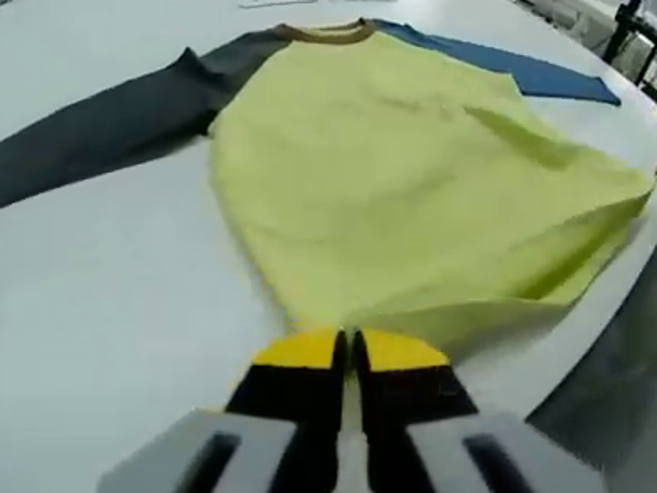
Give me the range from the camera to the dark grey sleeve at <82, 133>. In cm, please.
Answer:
24.2cm
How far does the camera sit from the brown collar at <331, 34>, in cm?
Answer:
37.2cm
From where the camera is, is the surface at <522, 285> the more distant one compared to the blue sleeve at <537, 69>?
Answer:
no
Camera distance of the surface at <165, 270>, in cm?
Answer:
19.2cm
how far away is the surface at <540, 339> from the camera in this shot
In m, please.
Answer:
0.188m
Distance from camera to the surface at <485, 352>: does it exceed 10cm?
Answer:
yes
